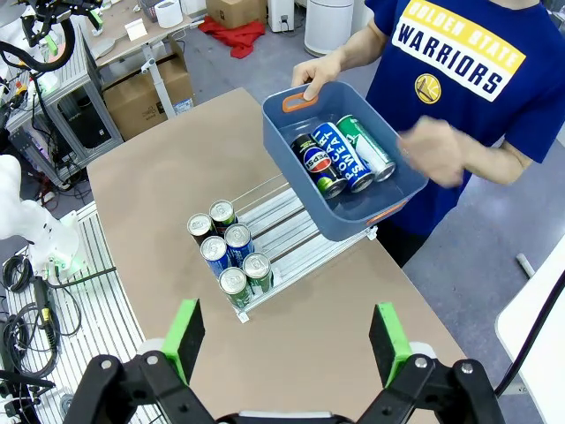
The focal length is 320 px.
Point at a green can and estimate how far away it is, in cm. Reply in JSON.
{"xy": [234, 286], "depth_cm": 57.0}
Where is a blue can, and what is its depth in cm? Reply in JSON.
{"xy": [354, 170], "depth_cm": 51.6}
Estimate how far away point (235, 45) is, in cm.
252.3
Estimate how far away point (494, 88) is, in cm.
43.5
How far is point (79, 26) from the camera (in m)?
1.731
